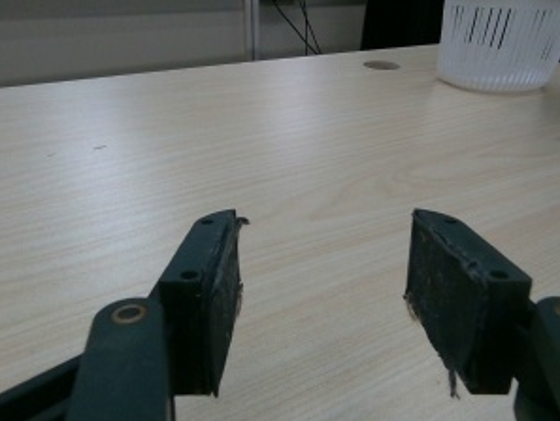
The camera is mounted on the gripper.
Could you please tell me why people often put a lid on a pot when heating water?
A lid keeps heat and steam in, so the water comes to the boil faster.
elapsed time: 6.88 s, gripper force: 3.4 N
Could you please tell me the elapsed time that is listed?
The elapsed time listed is 6.88 s.
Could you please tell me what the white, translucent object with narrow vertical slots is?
It looks like a plastic basket, only partly in view.
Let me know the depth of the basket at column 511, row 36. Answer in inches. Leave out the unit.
15.7
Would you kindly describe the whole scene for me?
The view looks across a light wood-grain table, with the two dark jaws of a gripper reaching in from the bottom and nothing held between them. A white slotted plastic container stands near the top right corner. Behind the table there is a grey surface with a few thin dark cables hanging in front of it.
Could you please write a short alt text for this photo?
Two dark gripper fingers are held open above a pale wood-grain tabletop.
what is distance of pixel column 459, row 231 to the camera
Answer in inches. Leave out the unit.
3.4
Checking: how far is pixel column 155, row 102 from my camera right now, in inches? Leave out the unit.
15.3
